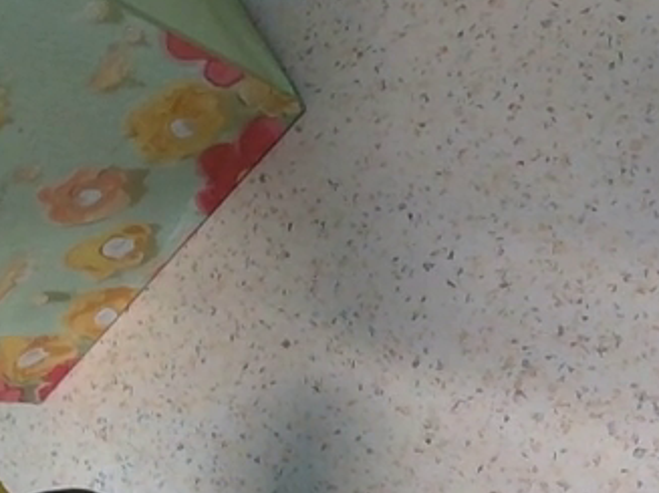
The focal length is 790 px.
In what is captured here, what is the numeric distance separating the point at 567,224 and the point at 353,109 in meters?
0.109

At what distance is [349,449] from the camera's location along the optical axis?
0.287 meters

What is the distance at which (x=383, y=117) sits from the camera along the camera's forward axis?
0.309 m

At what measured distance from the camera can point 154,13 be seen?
0.932ft

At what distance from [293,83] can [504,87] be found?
10.5cm

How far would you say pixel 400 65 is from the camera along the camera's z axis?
310 millimetres

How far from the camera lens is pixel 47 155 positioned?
30.1 cm

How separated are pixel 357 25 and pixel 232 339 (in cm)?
14.0

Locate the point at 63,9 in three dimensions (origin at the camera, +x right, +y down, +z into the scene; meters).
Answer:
(-0.082, -0.074, 0.260)

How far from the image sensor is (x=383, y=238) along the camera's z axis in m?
0.297

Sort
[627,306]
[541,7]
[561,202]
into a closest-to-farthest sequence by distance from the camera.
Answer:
[627,306] → [561,202] → [541,7]

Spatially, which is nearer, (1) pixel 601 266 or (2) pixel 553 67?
(1) pixel 601 266

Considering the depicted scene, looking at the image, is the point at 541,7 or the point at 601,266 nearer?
the point at 601,266

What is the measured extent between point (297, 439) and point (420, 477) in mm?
58

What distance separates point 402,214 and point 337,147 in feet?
0.150

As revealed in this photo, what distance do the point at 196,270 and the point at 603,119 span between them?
19.3 centimetres

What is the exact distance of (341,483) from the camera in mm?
286

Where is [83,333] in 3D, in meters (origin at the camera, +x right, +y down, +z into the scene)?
(-0.114, 0.041, 0.389)

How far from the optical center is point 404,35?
0.312 m

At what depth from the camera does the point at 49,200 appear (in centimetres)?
31.7

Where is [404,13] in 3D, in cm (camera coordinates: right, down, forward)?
(3.0, -9.3, 31.4)

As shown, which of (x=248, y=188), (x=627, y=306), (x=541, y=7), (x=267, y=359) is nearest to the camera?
(x=627, y=306)

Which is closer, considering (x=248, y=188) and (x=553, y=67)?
(x=553, y=67)
